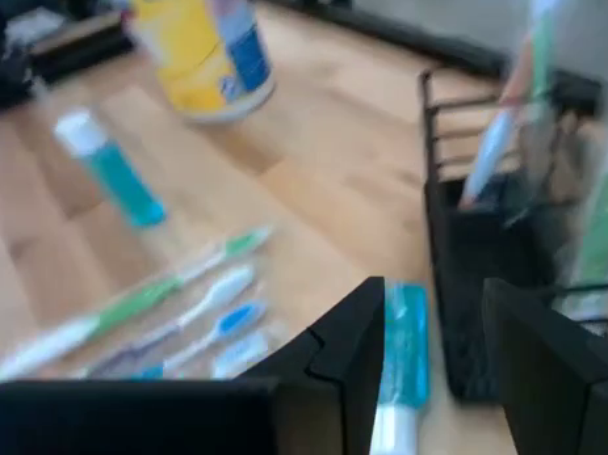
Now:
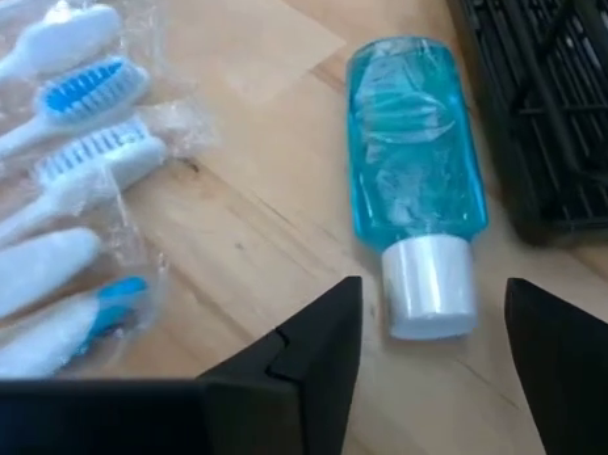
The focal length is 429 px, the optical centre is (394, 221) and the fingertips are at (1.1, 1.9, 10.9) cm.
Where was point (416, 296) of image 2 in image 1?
[381, 440]
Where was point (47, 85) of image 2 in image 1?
[221, 318]
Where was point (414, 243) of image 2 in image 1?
[384, 409]
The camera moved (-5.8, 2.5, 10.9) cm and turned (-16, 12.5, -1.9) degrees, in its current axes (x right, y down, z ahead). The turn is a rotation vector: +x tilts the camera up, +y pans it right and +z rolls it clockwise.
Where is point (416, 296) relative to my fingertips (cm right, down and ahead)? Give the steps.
Same point in image 1: (381, 440)
Lens distortion: small
Without the rotation = (381, 440) rotated by (16, -12.5, 1.9) degrees = (285, 307)
Parallax in x = 285 − 416 = -131 px
Pixels from centre = 285 − 394 = -109 px
Depth = (focal length × move right − pixels from centre × move ahead) ÷ parallax = (429 × (-5.8) − (-109) × 10.9) ÷ (-131) = (-2488.2 − (-1188.1)) ÷ (-131) = -1300.1 ÷ (-131) = 9.9 cm
Right of the camera = (x − centre x) × depth ÷ focal length = (416 − 394) × 9.9 ÷ 429 = 0.5 cm
Down from the camera = (y − centre y) × depth ÷ focal length = (296 − 221) × 9.9 ÷ 429 = 1.7 cm
Offset = (right, down, depth) − fingertips = (0.5, 1.7, 9.9) − (1.1, 1.9, 10.9) = (-0.6, -0.2, -1.0) cm
Is that point where the fingertips would close? yes
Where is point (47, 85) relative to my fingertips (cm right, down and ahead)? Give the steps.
Same point in image 1: (221, 318)
Lens distortion: small
Without the rotation = (221, 318) rotated by (16, -12.5, 1.9) degrees = (104, 192)
Parallax in y = 192 − 85 = 107 px
Pixels from centre = 192 − 221 = -29 px
Depth = (focal length × move down − pixels from centre × move ahead) ÷ parallax = (429 × 2.5 − (-29) × 10.9) ÷ 107 = (1072.5 − (-316.1)) ÷ 107 = 1388.6 ÷ 107 = 13.0 cm
Right of the camera = (x − centre x) × depth ÷ focal length = (47 − 394) × 13.0 ÷ 429 = -10.5 cm
Down from the camera = (y − centre y) × depth ÷ focal length = (85 − 221) × 13.0 ÷ 429 = -4.1 cm
Offset = (right, down, depth) − fingertips = (-10.5, -4.1, 13.0) − (1.1, 1.9, 10.9) = (-11.6, -6.0, 2.1) cm
Is that point where the fingertips would close? no
